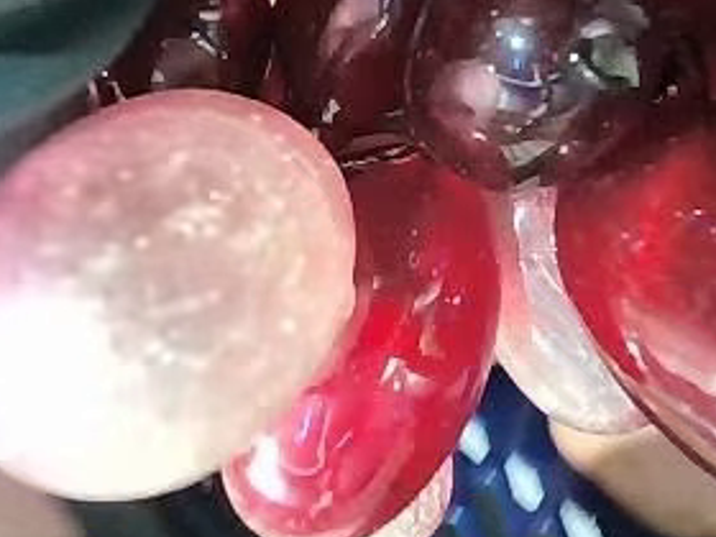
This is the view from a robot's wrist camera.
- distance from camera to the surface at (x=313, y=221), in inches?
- It's roughly 2.6 in from the lens.
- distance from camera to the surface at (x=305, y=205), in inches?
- It's roughly 2.6 in from the lens.
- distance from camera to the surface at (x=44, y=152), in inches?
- It's roughly 2.4 in from the lens.
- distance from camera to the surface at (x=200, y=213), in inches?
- It's roughly 2.4 in from the lens.
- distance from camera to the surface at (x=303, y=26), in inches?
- It's roughly 3.1 in from the lens.
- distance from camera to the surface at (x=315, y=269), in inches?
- It's roughly 2.6 in from the lens.
